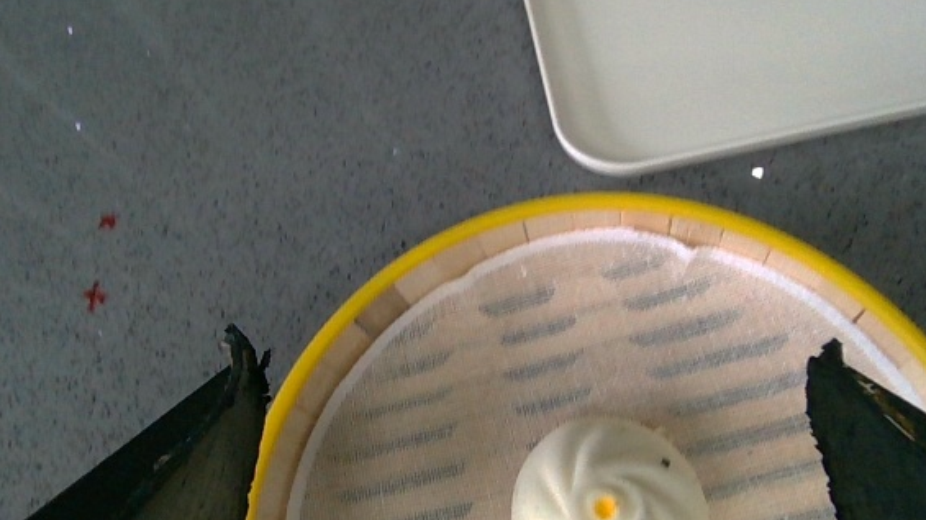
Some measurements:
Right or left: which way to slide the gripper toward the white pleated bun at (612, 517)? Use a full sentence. Measured against the claw, the white pleated bun at (612, 517) lies right.
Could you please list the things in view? A white pleated bun, a round cloth-lined basket with a yellow rim, a pale tray, a speckled grey surface with two red marks, and two dark gripper fingers.
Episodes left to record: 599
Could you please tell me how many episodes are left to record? 599 episodes
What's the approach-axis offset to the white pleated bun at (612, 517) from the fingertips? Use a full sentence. The gripper's remaining advance to be level with the white pleated bun at (612, 517) is 0.04 metres.
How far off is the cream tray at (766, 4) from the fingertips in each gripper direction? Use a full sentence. Along the gripper's own axes, the cream tray at (766, 4) is offset from the fingertips by 0.15 metres right, 0.01 metres up and 0.28 metres forward.
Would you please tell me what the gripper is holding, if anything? Nothing
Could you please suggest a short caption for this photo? Pleated bun in a cloth-lined round basket
